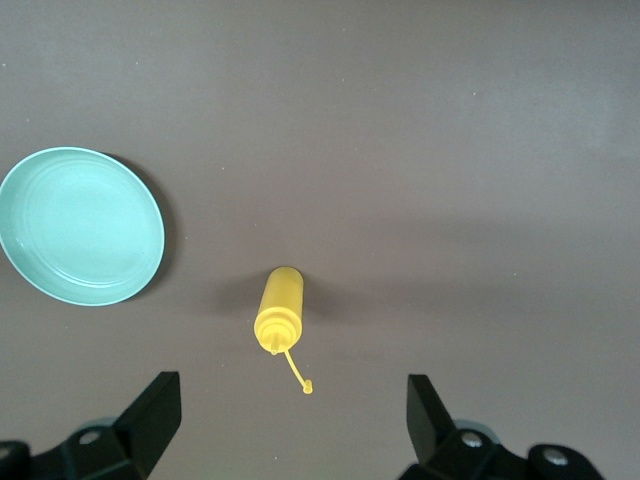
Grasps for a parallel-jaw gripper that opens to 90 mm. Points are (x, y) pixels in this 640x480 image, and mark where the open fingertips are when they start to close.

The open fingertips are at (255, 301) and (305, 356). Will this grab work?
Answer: Yes

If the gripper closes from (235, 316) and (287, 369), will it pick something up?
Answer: No

